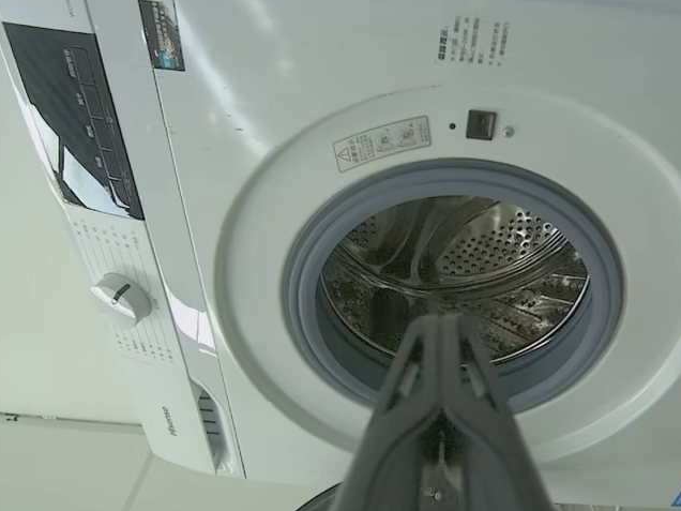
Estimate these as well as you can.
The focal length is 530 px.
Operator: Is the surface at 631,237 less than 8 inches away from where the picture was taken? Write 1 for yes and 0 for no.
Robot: 0
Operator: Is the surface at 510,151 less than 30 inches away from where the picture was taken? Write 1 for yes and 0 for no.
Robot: 1
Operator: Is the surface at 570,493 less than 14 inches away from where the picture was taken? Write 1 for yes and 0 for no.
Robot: 0
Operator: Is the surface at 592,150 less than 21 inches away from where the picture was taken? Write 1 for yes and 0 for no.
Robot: 1
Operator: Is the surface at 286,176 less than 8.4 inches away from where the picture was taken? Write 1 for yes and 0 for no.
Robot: 0
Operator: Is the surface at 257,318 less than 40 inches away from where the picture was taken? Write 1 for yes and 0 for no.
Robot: 1
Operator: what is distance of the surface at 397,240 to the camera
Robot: The camera is 36.9 inches from the surface at 397,240.
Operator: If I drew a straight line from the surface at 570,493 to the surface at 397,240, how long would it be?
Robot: 19.6 inches
